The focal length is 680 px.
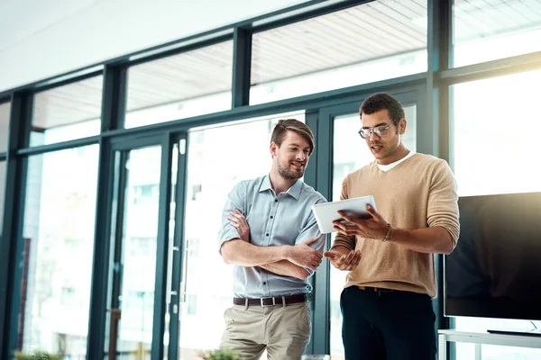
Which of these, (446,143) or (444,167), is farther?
(446,143)

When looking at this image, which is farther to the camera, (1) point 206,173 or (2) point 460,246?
(1) point 206,173

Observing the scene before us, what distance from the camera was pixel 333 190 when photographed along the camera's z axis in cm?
371

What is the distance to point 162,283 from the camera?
4.51 m

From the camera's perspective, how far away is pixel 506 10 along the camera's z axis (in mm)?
3197

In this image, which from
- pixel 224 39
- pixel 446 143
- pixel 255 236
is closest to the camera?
pixel 255 236

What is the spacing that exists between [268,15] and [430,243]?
7.60 feet

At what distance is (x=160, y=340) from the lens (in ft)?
14.7

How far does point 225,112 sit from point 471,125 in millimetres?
1598

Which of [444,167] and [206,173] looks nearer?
[444,167]

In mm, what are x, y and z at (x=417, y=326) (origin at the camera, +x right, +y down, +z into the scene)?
(472, 472, 2195)

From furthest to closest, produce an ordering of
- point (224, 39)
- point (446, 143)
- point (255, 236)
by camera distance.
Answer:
point (224, 39) → point (446, 143) → point (255, 236)

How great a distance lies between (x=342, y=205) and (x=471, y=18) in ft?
5.38

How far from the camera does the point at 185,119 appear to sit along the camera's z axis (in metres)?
4.50

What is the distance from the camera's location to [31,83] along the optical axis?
18.7 feet

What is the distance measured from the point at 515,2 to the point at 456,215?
1446 mm

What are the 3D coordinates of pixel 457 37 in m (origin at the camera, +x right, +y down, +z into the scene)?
(0.91, -0.70, 3.33)

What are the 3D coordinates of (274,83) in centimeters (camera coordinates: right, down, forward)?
(2, -59, 415)

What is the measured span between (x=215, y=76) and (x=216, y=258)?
1.23m

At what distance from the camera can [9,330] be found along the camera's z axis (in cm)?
570

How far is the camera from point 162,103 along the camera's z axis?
4.80 metres

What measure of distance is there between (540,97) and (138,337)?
3.08m

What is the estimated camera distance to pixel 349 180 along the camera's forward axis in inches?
98.7
